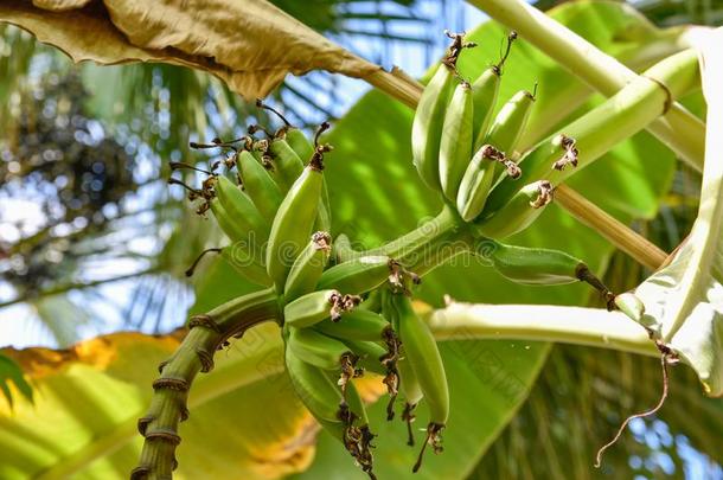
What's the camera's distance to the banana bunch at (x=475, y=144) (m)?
1.148 m.
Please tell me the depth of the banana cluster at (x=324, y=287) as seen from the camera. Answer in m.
1.049 m.
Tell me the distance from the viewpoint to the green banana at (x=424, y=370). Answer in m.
1.062 m.
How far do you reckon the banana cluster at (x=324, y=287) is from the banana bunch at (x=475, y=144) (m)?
0.199 m.
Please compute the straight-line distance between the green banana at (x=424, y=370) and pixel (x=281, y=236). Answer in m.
0.154 m.
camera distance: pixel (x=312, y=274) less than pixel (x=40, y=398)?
Yes.
